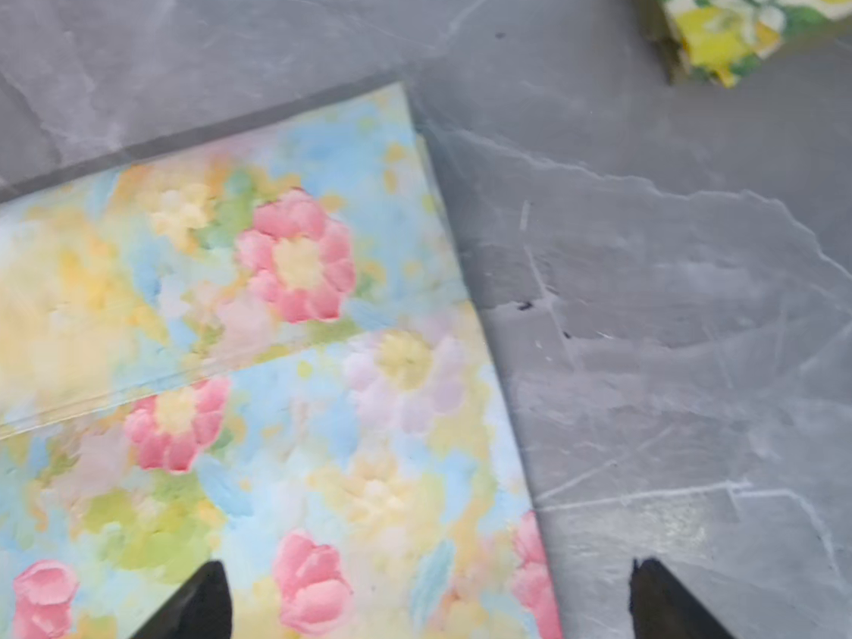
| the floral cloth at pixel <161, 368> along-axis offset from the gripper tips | 11.5 centimeters |
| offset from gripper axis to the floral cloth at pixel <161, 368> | left by 11.4 centimeters and down by 3.1 centimeters |
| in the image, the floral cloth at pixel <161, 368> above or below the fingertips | above |
